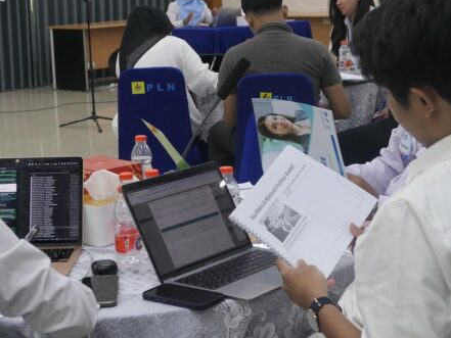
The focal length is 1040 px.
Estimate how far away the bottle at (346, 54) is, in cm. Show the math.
Endpoints: (346, 40), (346, 72)
Actual size ≈ 18.0 cm
Apparent size = 72 − 40 = 32 px
Distance from the camera = focal length × actual size / apparent size = 1040 × 18.0 / 32 = 585.0 cm
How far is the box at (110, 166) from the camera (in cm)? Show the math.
Endpoints: (83, 167), (132, 163)
Actual size ≈ 15.1 cm
Apparent size = √((132 − 83)² + (167 − 163)²) = 49 px
Distance from the camera = focal length × actual size / apparent size = 1040 × 15.1 / 49 = 320.5 cm
